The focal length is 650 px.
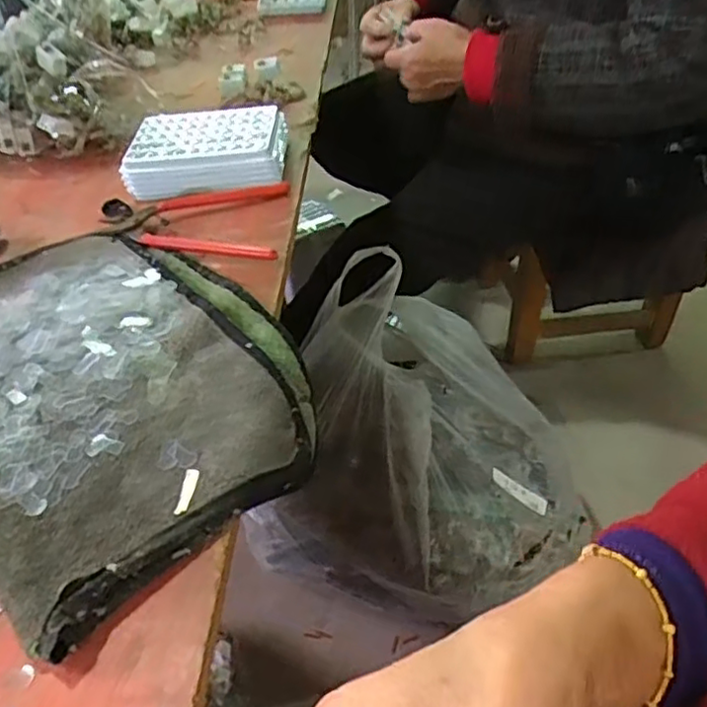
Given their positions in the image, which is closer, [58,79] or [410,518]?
[58,79]

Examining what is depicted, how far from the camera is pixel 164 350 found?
386 mm

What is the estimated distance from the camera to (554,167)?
81.3cm

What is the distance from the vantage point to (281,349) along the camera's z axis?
0.395 metres

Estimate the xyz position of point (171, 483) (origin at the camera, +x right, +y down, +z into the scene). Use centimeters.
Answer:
(-8.9, 6.4, 31.9)

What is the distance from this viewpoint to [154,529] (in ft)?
0.983

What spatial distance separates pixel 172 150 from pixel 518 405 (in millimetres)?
517

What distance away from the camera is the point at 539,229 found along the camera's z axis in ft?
3.156

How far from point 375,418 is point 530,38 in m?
0.446

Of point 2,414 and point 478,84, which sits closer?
point 2,414

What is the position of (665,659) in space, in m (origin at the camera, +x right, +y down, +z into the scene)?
(0.109, 0.107, 0.228)

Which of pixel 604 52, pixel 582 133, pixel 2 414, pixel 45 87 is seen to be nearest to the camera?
pixel 2 414

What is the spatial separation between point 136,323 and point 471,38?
0.501 metres

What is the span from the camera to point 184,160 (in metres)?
0.521

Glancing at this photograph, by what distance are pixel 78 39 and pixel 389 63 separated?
35.7 cm

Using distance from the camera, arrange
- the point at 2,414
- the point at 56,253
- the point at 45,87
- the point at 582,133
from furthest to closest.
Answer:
the point at 582,133, the point at 45,87, the point at 56,253, the point at 2,414

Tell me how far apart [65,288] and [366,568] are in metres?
0.451

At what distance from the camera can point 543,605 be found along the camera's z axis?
214 millimetres

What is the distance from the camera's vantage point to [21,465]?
33.3 centimetres

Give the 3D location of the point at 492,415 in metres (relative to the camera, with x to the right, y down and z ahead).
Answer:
(0.166, 0.074, 0.779)

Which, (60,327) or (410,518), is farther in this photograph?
(410,518)

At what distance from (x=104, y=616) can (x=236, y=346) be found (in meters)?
0.162

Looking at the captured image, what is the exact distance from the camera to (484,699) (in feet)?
0.593
